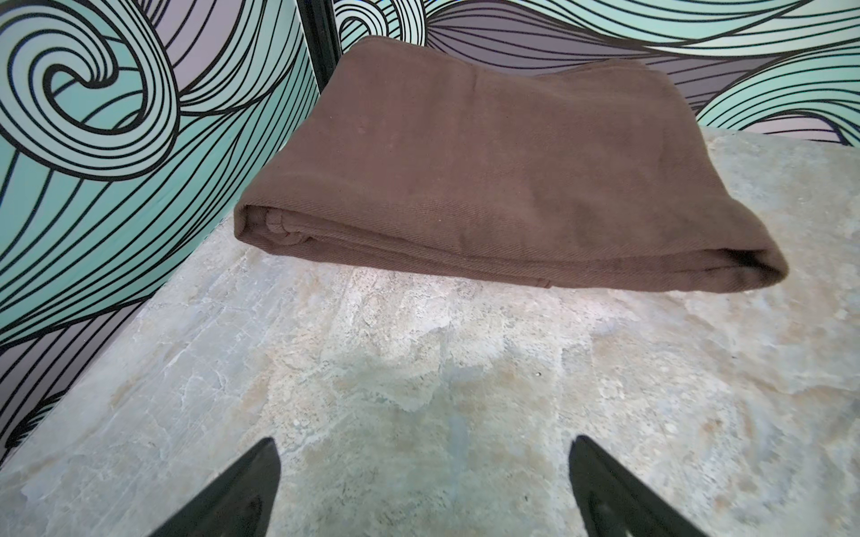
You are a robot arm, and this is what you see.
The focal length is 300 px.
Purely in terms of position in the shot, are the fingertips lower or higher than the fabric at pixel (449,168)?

lower

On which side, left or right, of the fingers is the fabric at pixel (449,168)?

right

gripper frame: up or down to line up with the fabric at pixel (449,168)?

up

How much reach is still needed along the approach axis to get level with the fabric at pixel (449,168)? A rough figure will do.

0.19 meters

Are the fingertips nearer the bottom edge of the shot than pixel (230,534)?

no

